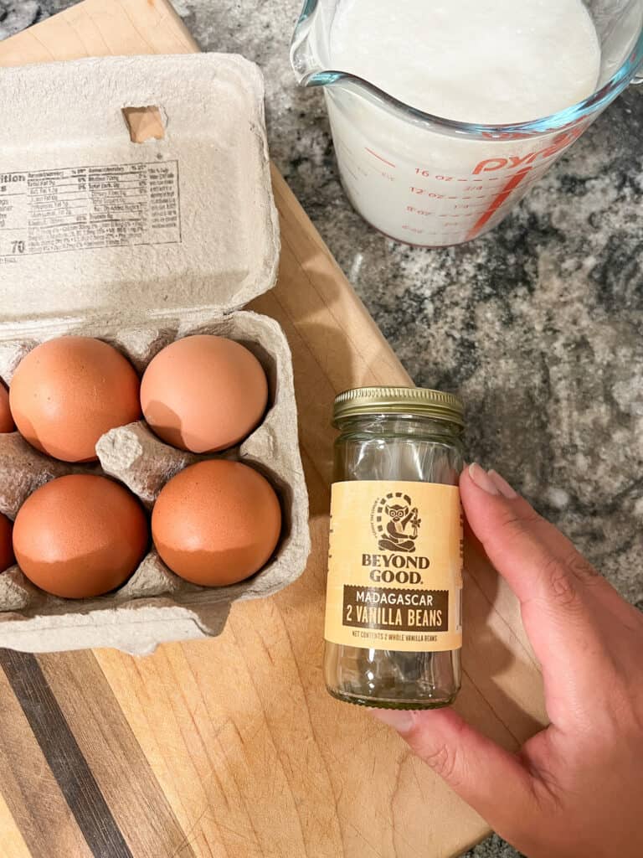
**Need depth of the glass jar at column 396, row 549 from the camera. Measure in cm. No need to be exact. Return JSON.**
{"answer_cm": 25}

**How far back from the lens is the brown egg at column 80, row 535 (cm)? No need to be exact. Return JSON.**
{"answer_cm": 25}

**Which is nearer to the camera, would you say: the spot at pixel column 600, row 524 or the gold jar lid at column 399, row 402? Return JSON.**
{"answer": "gold jar lid at column 399, row 402"}

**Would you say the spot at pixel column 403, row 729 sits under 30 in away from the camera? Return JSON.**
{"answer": true}

